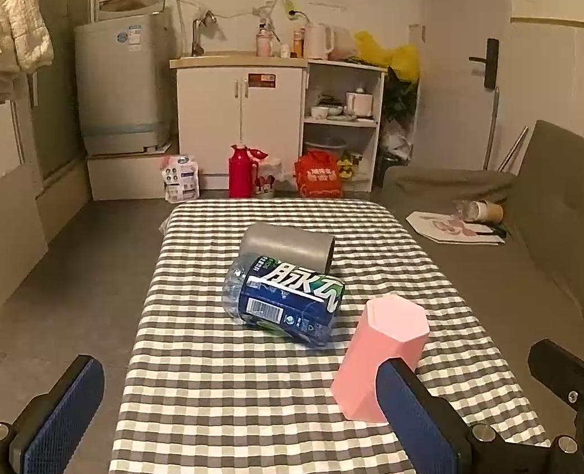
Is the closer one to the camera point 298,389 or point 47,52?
point 298,389

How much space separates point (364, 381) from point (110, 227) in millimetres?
1632

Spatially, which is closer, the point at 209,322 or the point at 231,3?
the point at 209,322

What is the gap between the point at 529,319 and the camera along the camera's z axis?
2.307ft

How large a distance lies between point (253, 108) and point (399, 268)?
160.7 centimetres

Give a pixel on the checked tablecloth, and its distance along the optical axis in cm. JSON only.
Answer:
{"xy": [252, 469], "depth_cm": 21.2}

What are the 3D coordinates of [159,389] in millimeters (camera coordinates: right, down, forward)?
(-113, 133, 266)

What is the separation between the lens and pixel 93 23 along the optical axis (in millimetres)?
1364

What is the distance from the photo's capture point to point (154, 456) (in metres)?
0.207

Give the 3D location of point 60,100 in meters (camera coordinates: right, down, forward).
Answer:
(-1.184, -0.762, 1.439)

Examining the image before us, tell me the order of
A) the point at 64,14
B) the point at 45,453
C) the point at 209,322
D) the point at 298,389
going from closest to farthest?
1. the point at 45,453
2. the point at 298,389
3. the point at 209,322
4. the point at 64,14

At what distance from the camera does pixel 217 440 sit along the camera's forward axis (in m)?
0.230

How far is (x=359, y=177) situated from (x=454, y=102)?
79.7 cm

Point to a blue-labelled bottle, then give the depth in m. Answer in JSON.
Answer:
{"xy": [286, 300], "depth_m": 0.311}

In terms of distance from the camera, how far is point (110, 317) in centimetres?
101.7

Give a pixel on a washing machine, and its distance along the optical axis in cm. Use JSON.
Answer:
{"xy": [122, 86], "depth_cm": 156.6}

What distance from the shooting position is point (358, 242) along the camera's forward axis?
0.529 m

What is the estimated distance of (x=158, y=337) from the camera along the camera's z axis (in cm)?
32.0

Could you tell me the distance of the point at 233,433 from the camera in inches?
9.38

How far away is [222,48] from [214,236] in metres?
1.946

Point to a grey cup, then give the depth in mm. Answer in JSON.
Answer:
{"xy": [287, 246], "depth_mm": 382}

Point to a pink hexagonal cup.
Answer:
(378, 356)
